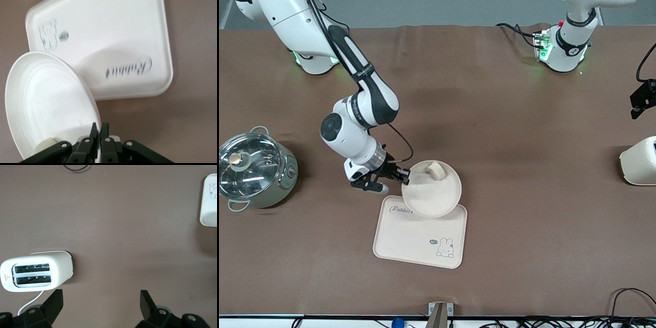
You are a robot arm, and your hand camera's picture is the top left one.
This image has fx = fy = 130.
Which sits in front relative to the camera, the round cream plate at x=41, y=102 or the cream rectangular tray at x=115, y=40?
The round cream plate
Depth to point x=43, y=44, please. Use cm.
30.8 centimeters
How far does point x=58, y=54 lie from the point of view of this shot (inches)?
11.5 inches
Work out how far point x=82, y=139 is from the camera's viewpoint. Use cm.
11.9 centimeters
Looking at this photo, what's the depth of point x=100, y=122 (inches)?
5.8 inches
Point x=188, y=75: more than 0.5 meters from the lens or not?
No
